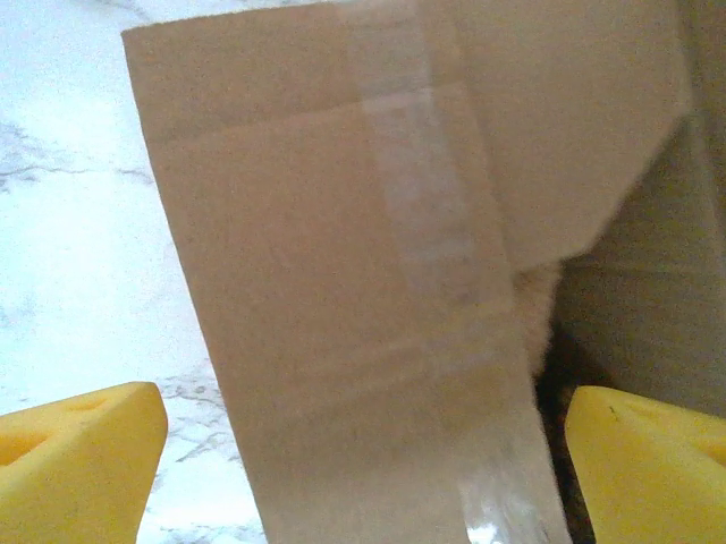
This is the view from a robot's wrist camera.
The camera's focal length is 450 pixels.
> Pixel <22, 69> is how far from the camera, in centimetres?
Pixel <22, 69> sits about 22.4 centimetres away.
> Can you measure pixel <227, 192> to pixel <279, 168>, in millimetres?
~11 millimetres
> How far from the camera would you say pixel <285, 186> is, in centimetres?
Its depth is about 8.9 centimetres.
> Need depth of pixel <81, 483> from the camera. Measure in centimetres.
Roughly 6.9 centimetres.
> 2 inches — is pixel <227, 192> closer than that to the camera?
no
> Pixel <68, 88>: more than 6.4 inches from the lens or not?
yes
